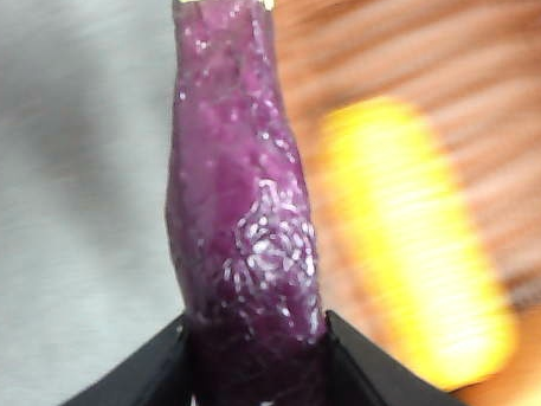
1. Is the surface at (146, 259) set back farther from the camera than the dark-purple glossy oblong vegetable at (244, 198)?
Yes
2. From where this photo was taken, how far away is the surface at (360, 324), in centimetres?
About 27 centimetres
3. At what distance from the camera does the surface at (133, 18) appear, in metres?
About 0.40 metres
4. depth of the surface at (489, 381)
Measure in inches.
About 10 inches
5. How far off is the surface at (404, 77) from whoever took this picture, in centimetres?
About 30 centimetres
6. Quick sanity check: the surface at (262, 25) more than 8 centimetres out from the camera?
Yes
